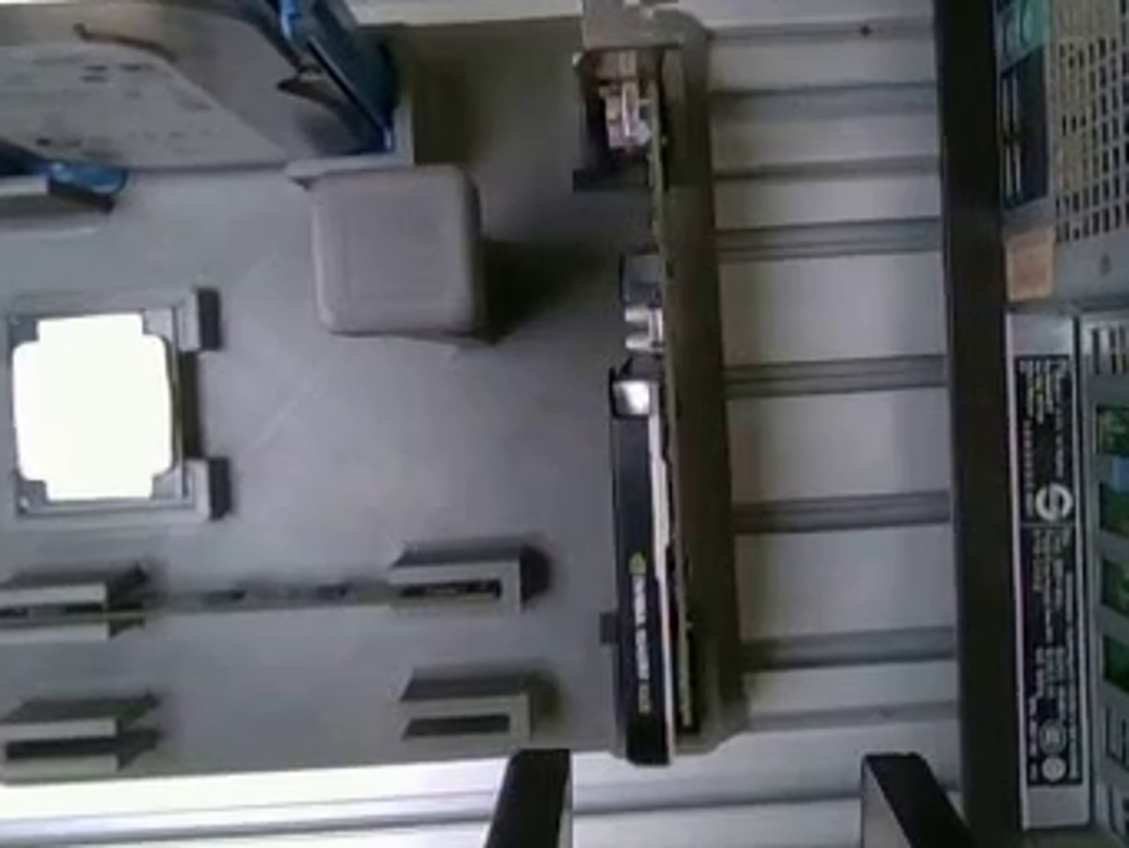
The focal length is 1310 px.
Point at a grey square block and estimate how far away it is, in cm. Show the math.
Pixel: (395, 233)
Edges: (392, 172), (402, 334)
Apparent span = √((402 − 392)² + (334 − 172)²) = 162 px
Real span ≈ 2.8 cm
Depth = focal length × real span ÷ apparent span = 1310 × 2.8 ÷ 162 = 22.6 cm
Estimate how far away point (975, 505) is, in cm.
36.0
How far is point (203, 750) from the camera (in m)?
0.371
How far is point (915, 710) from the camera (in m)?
0.378
